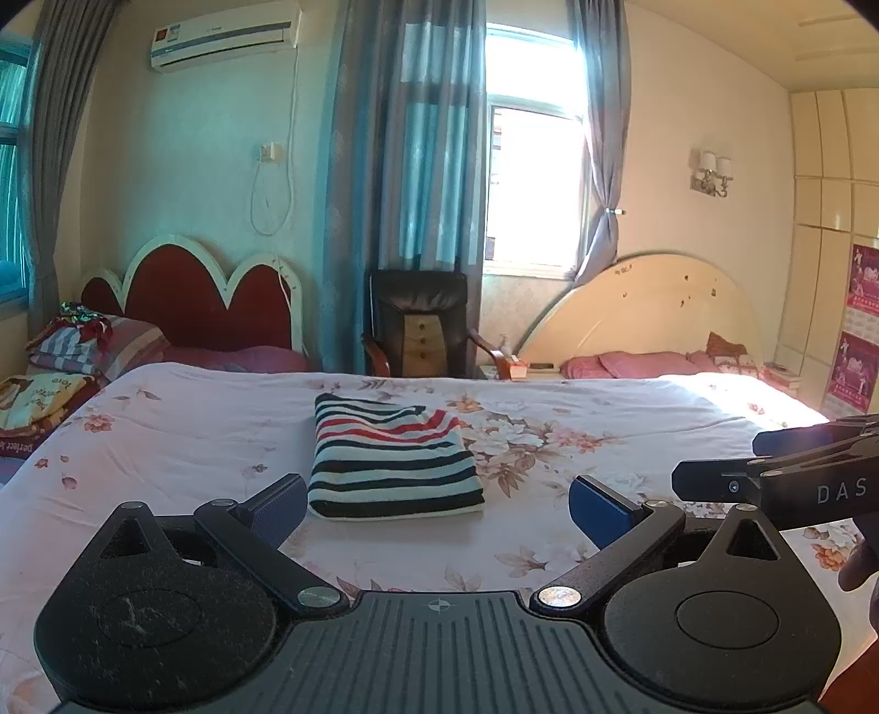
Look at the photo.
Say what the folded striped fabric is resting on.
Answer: A white floral-patterned sheet
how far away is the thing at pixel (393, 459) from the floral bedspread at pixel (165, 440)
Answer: 44.1 cm
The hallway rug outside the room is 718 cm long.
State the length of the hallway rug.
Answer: 718 cm
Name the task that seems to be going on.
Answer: Folding or handling a piece of cloth
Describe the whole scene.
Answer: A bright bedroom is seen from behind a dark two-jawed gripper, with a wide surface covered in flowery fabric in front of it. A piece of striped cloth lies in the middle, and a dark office-style chair stands beyond it. Headboards, long curtains, a window and a wall-mounted air conditioner are in the background.
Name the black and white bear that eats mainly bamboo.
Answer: The giant panda
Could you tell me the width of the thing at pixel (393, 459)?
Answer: 22.3 cm
